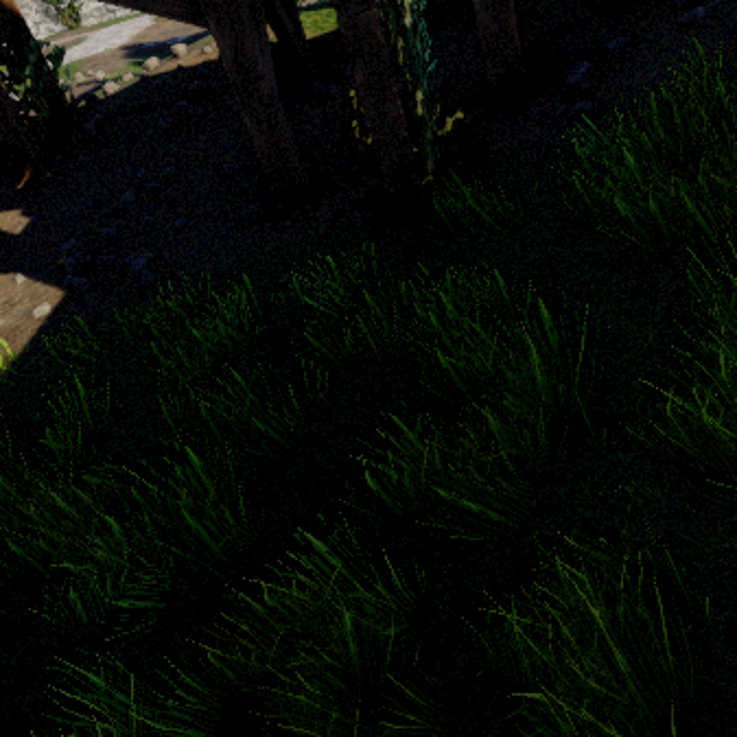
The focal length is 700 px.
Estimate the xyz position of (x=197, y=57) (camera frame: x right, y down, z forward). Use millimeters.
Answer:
(-3025, -5450, 12148)

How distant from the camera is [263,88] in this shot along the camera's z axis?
7703 mm

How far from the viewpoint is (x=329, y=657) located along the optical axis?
3265mm

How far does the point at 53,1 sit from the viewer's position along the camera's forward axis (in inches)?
1229

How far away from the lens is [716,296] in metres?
3.69

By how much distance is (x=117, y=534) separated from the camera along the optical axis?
427 cm

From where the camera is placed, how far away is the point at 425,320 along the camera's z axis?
5347mm

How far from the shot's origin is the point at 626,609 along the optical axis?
2.53 meters

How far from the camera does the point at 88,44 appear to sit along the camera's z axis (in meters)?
24.9

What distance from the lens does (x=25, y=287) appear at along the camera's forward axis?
8.97 m
